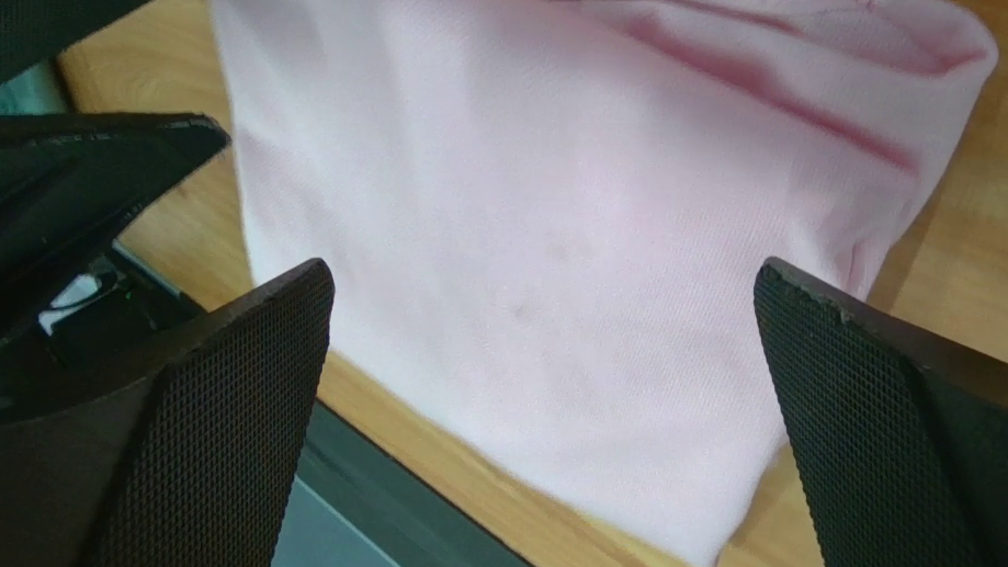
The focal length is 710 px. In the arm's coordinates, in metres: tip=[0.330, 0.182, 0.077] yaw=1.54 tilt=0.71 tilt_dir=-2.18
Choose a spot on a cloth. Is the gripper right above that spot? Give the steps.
Cloth: at (576, 111)
Spot straight below the gripper: (644, 184)
Gap right in the picture ~ -0.019 m
Gap up in the picture ~ 0.015 m
Picture right, in the arm's axes = (cos(yaw), sin(yaw)) = (cos(1.54), sin(1.54)) = (0.031, 1.000)
Picture up, in the arm's axes = (-sin(yaw), cos(yaw)) = (-1.000, 0.031)
Move = gap right * picture right + gap up * picture up = -0.019 * (0.031, 1.000) + 0.015 * (-1.000, 0.031) = (-0.016, -0.019) m
Target = tip + move = (0.330, 0.182) + (-0.016, -0.019) = (0.314, 0.163) m
Length of the move = sqrt((-0.016)**2 + (-0.019)**2) = 0.025 m
Lined up (within 0.02 m)? 0.025 >= 0.02, so no
